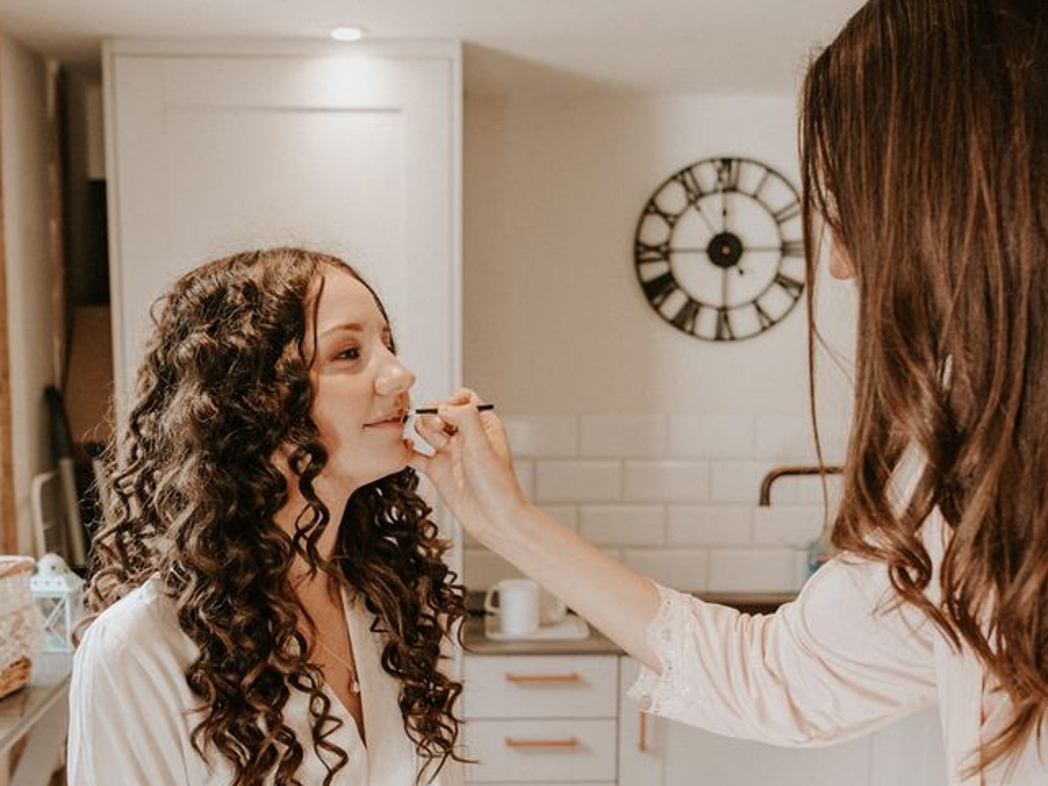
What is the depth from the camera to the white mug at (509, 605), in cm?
281.8
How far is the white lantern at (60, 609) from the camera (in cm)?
216.0
